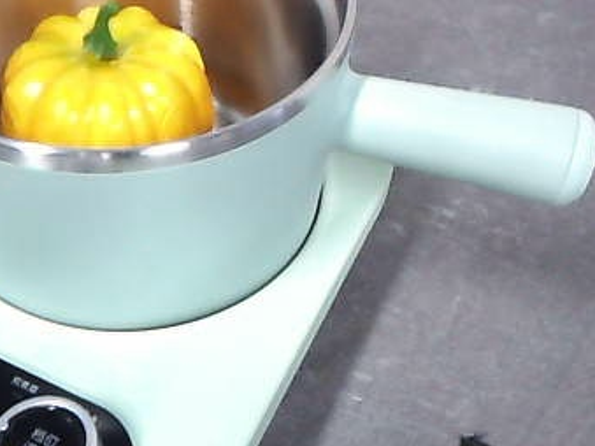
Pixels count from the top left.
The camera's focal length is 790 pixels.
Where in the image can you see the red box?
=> Red box not visible.
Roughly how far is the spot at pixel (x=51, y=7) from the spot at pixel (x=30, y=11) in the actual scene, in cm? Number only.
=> 0.9
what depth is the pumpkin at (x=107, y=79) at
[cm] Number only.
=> 28.4
